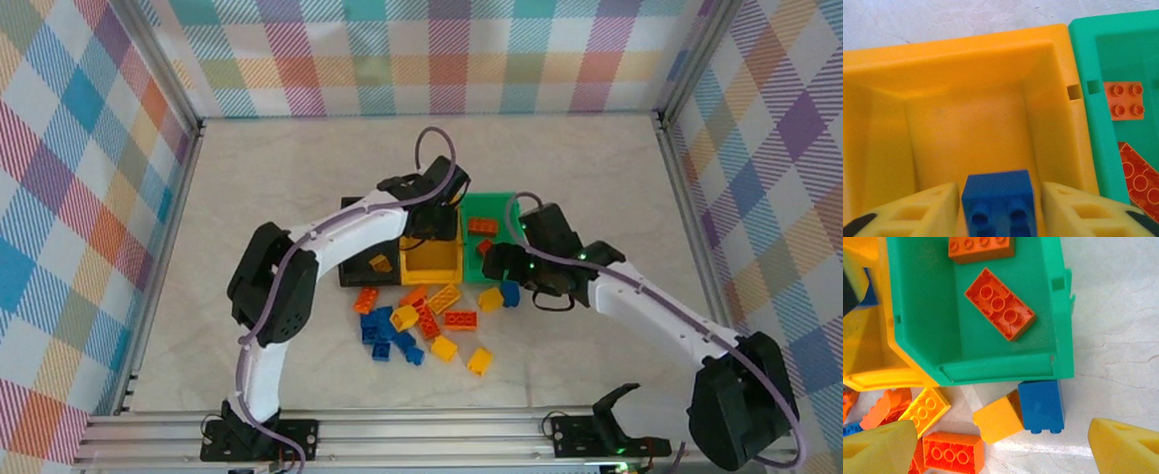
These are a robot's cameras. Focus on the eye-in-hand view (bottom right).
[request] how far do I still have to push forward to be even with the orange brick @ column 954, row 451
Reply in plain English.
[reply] Along the gripper's pointing direction, the orange brick @ column 954, row 451 lies ahead of the fingertips by 6.6 centimeters.
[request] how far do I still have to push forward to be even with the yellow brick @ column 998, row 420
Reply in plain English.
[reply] Along the gripper's pointing direction, the yellow brick @ column 998, row 420 lies ahead of the fingertips by 5.8 centimeters.
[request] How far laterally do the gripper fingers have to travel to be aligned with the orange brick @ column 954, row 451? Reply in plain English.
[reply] Measured left/right from the fingertips, the orange brick @ column 954, row 451 sits 4.7 centimeters to the left.
